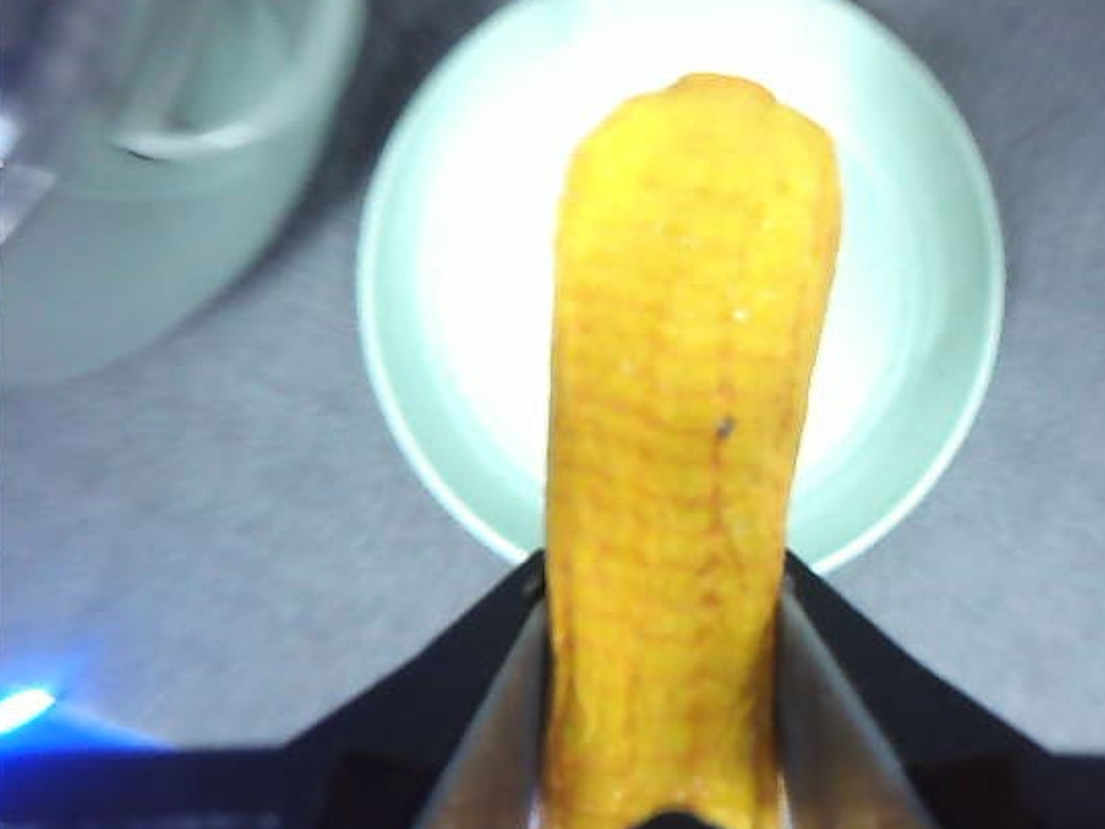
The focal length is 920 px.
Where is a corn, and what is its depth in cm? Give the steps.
Location: (700, 199)
Edge pixels: (549, 478), (789, 488)
Apparent size = sqrt((789 - 549)**2 + (488 - 478)**2) = 240 px
Actual size ~ 2.8 cm
Depth = focal length * actual size / apparent size = 920 * 2.8 / 240 = 10.7 cm
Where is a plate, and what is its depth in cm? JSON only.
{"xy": [455, 254], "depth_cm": 31.0}
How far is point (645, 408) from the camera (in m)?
0.10
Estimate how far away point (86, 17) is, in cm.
17.4
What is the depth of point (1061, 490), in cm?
32.6
